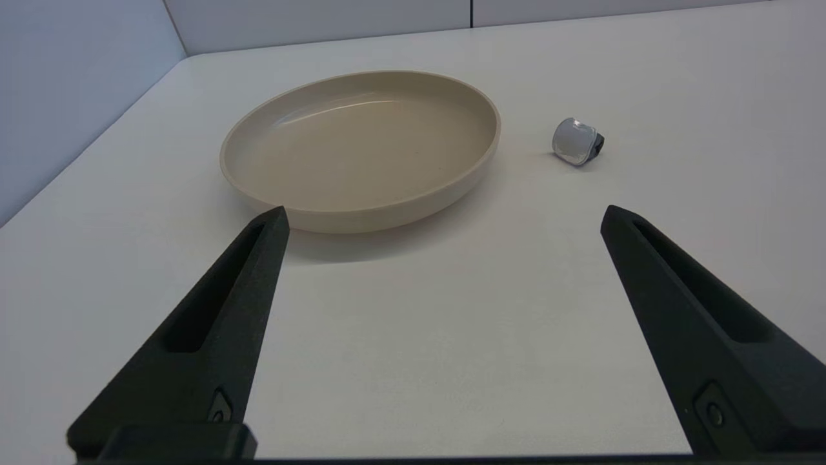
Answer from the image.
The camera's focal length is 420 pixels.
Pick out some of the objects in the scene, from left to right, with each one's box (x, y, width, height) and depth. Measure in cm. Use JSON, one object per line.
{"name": "beige oval tray", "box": [220, 71, 280, 162], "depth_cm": 34.5}
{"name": "small clear plastic object", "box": [552, 118, 53, 48], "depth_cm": 30.6}

